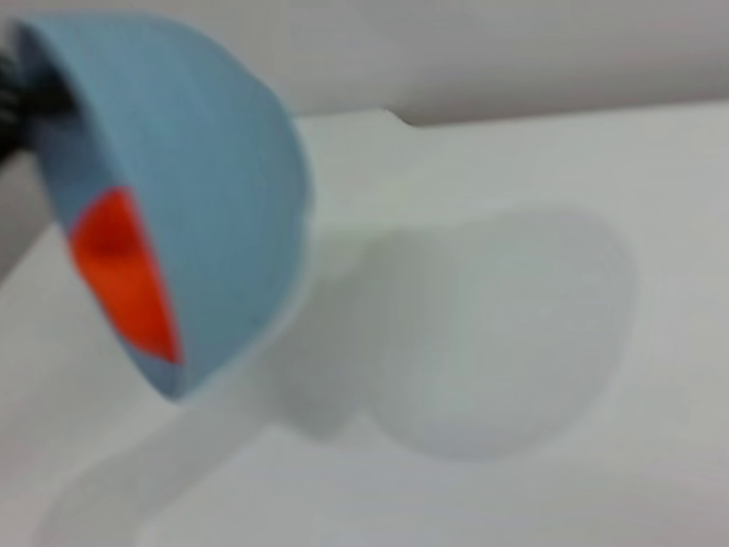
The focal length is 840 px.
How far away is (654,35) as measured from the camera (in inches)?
19.07

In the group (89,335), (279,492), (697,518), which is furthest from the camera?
(89,335)

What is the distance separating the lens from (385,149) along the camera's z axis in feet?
1.94

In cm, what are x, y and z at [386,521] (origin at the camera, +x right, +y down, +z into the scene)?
(1.0, 11.1, 38.3)

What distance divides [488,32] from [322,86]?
0.16 m

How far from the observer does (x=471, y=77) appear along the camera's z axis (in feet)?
1.86

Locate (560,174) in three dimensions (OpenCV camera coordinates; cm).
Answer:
(10.8, -5.5, 46.9)

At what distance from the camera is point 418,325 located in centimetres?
45.3

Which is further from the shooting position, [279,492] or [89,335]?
[89,335]

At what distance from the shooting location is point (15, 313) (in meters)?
0.77

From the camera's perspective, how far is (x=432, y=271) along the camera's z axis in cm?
47.5

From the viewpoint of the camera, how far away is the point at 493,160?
1.675 feet

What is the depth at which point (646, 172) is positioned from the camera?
0.43m

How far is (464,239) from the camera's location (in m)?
0.48

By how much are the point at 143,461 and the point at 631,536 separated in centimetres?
30.6

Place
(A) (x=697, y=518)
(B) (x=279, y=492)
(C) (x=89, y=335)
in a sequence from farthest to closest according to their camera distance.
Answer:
(C) (x=89, y=335) → (B) (x=279, y=492) → (A) (x=697, y=518)

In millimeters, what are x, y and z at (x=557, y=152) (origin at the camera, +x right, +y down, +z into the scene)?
(110, -69, 482)

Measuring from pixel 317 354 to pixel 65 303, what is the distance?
33.1 cm

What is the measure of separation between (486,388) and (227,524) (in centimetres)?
15.4

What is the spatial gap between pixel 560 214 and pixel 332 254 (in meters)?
0.16

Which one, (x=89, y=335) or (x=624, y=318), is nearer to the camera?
(x=624, y=318)

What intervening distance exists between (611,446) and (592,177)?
0.16 m

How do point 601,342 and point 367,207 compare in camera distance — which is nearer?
point 601,342
